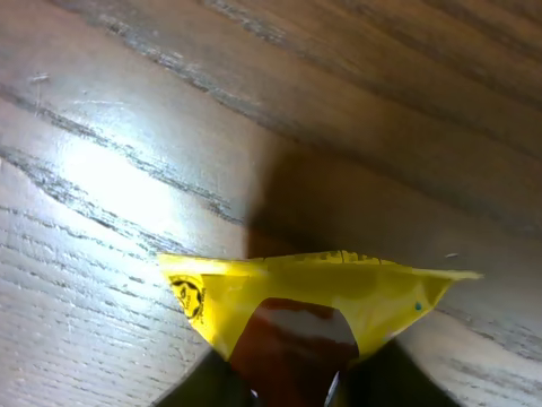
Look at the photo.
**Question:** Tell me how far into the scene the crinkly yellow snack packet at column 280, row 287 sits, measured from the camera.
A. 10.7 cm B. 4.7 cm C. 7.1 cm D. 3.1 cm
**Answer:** C

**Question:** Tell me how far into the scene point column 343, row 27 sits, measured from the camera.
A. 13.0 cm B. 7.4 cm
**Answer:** B

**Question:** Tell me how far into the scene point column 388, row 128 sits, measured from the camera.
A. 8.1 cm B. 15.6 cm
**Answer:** A

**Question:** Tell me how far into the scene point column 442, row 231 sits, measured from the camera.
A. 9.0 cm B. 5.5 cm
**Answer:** A

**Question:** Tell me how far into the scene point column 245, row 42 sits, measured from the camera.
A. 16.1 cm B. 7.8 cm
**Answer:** B

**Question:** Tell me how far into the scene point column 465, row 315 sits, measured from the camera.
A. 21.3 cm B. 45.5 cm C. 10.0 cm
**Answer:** C

